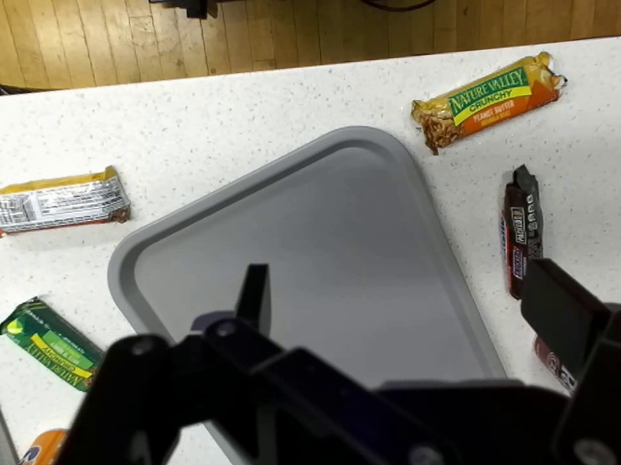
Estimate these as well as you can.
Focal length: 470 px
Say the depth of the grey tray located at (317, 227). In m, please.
0.44 m
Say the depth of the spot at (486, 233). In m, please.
0.46 m
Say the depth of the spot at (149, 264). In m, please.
0.45 m
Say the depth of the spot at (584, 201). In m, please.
0.45 m
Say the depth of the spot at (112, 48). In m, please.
1.19 m
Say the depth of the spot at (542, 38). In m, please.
1.22 m
